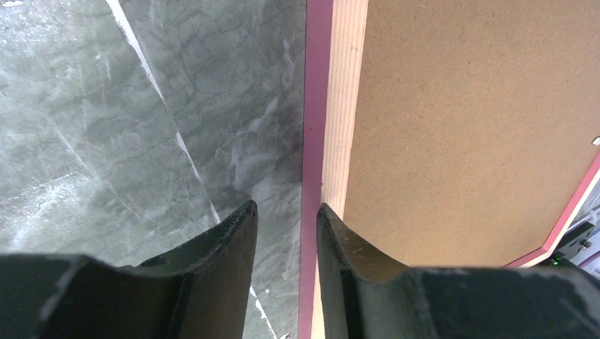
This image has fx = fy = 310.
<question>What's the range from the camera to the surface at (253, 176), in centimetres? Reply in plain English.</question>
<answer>Looking through the camera, the surface at (253, 176) is about 15.0 centimetres away.</answer>
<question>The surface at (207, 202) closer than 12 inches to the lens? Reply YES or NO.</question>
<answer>YES.</answer>
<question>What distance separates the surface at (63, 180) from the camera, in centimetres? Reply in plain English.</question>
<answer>From where the picture was taken, the surface at (63, 180) is about 11.3 centimetres away.</answer>
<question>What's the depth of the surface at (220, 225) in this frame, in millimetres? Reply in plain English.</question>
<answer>Looking through the camera, the surface at (220, 225) is about 107 millimetres away.</answer>
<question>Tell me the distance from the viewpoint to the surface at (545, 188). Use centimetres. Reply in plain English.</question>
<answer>Looking through the camera, the surface at (545, 188) is about 28.4 centimetres away.</answer>
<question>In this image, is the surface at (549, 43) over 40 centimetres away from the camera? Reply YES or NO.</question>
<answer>NO.</answer>
